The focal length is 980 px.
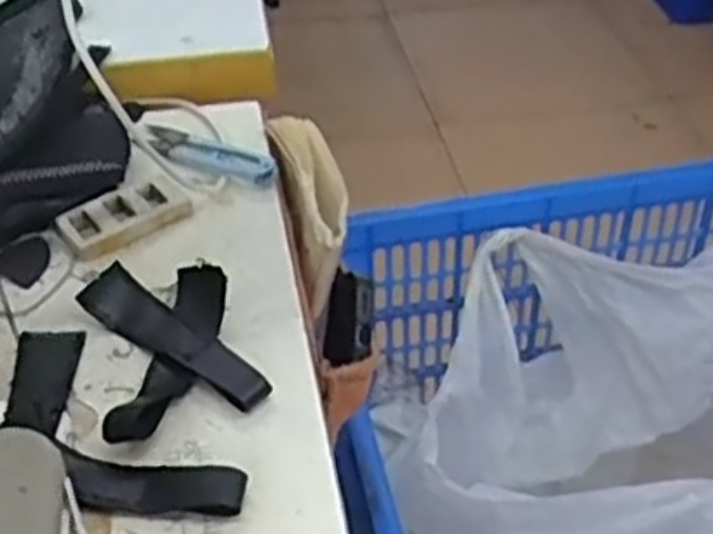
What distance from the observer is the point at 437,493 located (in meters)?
0.638

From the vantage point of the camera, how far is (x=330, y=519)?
1.342 feet

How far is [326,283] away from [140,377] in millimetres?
113

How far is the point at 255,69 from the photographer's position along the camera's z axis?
0.655m

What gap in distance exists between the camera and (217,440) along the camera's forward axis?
438 mm

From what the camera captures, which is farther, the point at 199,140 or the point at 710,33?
the point at 710,33

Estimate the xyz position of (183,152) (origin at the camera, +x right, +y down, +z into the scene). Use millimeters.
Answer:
(-104, -69, 591)

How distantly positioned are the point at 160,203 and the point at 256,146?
79 millimetres

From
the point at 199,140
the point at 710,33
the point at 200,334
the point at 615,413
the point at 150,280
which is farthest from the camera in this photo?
the point at 710,33

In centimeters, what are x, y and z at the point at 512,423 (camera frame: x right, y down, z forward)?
(13.1, 13.2, 81.9)

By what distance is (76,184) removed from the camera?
547 millimetres

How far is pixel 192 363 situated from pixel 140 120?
0.739 ft

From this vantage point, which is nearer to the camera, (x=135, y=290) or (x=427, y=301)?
(x=135, y=290)

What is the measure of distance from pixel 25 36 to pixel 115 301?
0.586 feet

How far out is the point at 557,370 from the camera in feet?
2.799

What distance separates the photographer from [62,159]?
557 mm

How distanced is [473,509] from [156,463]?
26.8cm

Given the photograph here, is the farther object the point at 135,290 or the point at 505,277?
the point at 505,277

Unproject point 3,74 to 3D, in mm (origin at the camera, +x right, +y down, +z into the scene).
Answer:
(-196, -107, 550)

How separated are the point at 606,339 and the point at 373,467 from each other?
0.274 meters

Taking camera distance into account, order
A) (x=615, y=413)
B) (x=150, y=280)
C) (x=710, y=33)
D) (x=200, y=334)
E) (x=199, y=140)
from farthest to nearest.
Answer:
(x=710, y=33) → (x=615, y=413) → (x=199, y=140) → (x=150, y=280) → (x=200, y=334)

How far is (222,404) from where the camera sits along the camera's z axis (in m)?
0.452

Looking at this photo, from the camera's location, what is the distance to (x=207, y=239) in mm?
542
